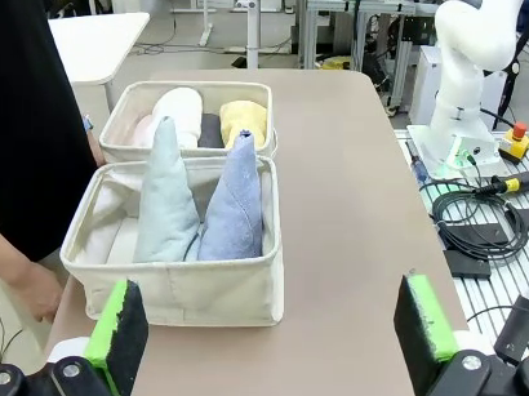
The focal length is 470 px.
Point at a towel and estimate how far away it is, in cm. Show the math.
Location: (239, 115)
Edge pixels: (221, 125), (266, 125)
Size in pixels = 266 - 221 = 45 px
Physical size ≈ 8.3 cm
Distance = focal length * physical size / size in pixels = 470 * 8.3 / 45 = 86.7 cm
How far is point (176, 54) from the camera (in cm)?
361.2
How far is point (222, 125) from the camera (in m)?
0.863
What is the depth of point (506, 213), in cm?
98.9
